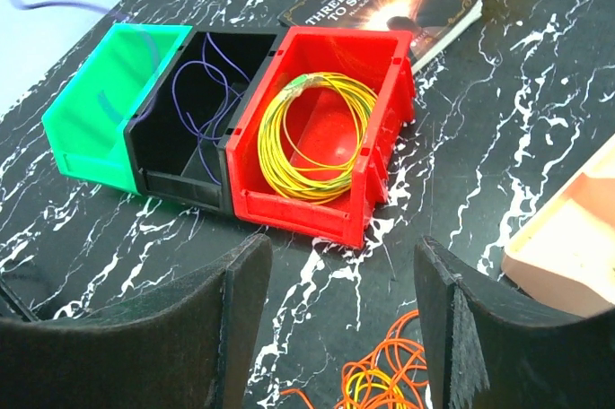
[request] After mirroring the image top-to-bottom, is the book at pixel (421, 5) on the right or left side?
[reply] right
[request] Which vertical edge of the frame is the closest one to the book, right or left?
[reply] right
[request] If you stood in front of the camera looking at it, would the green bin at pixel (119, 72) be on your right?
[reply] yes
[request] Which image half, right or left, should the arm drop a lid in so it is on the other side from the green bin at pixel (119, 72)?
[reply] right
